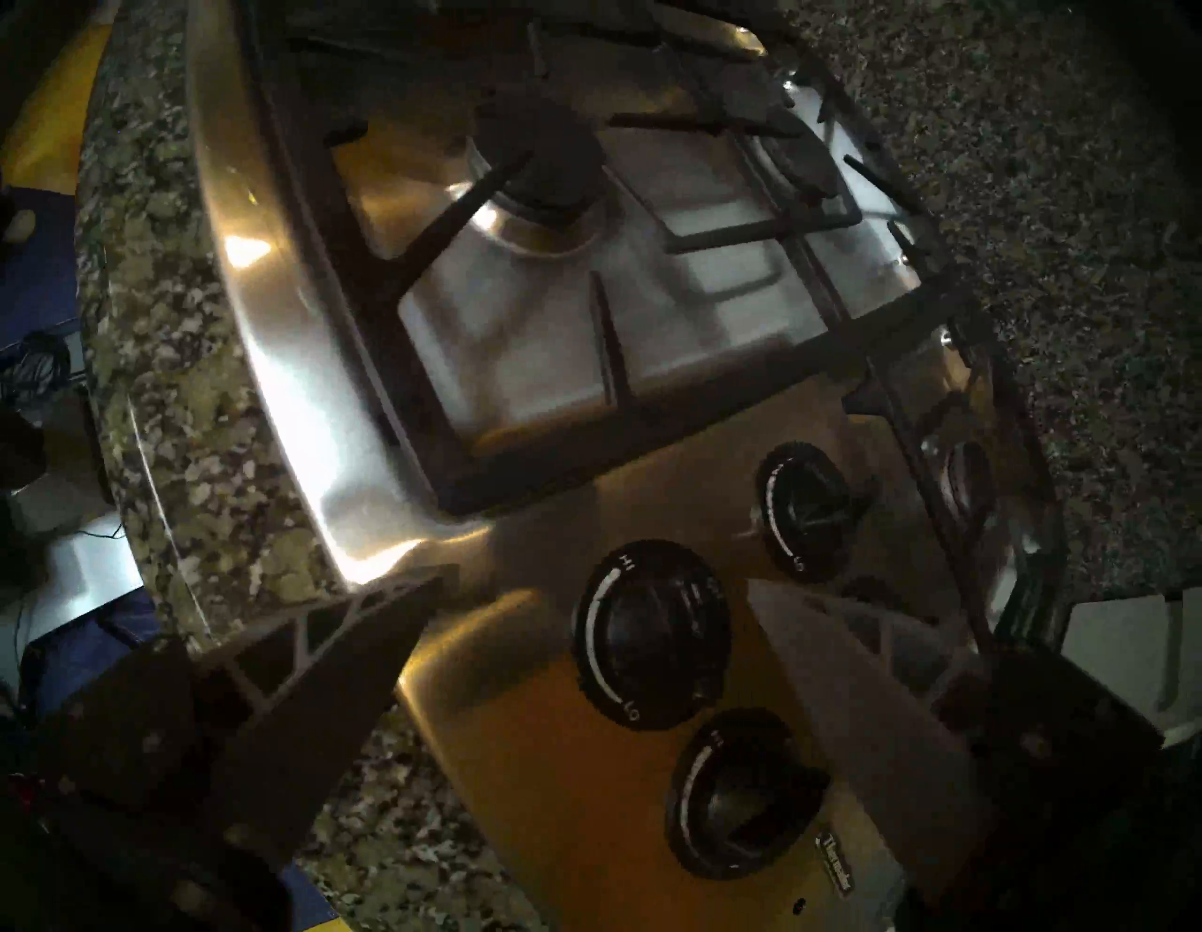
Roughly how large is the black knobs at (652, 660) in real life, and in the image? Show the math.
Physical size ≈ 6.8 cm
Edge pixels: (652, 539), (652, 730)
Apparent size = 730 − 539 = 191 px
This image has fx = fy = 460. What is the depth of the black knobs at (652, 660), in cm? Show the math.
Depth = focal length × physical size / apparent size = 460 × 6.8 / 191 = 16.4 cm
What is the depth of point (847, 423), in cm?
24.6
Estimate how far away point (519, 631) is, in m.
0.146
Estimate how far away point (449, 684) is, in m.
0.134
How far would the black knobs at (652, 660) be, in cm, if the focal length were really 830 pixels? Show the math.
Depth = focal length × physical size / apparent size = 830 × 6.8 / 191 = 29.5 cm
